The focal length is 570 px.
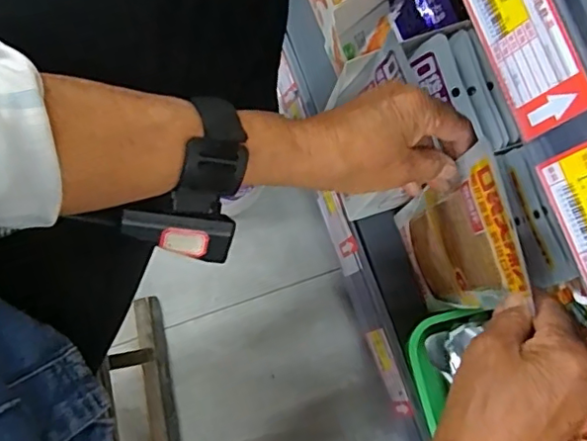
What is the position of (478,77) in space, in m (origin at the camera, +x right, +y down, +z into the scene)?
(0.157, -0.121, 0.482)

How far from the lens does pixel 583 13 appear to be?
0.241 meters

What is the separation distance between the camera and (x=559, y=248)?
43.8 centimetres

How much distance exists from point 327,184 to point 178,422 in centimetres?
45.7

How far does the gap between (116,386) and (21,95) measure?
0.496 metres

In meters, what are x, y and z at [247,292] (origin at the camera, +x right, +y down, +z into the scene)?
(-0.059, 0.092, 0.725)

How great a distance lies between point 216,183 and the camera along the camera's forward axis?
1.053 feet

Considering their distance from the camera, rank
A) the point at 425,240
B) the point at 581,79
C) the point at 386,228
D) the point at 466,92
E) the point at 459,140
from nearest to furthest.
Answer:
the point at 581,79 → the point at 459,140 → the point at 466,92 → the point at 425,240 → the point at 386,228

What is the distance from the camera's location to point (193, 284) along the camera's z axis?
2.369ft

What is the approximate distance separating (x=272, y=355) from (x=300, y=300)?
0.078m

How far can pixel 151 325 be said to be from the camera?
0.694 meters

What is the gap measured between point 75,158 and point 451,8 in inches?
16.84

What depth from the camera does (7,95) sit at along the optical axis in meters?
0.262

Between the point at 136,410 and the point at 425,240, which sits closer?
the point at 425,240

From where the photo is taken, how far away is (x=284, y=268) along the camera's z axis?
73.2cm

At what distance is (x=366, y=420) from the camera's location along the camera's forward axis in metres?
0.704

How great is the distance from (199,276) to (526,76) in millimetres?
532

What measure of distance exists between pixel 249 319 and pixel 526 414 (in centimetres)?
46.9

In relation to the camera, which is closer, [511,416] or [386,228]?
[511,416]

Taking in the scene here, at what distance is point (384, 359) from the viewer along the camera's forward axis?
61.2cm

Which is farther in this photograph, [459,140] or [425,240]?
[425,240]

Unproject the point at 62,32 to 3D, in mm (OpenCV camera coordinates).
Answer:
(-151, -123, 370)

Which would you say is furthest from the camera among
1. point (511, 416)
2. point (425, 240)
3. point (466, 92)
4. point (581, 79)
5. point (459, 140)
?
point (425, 240)
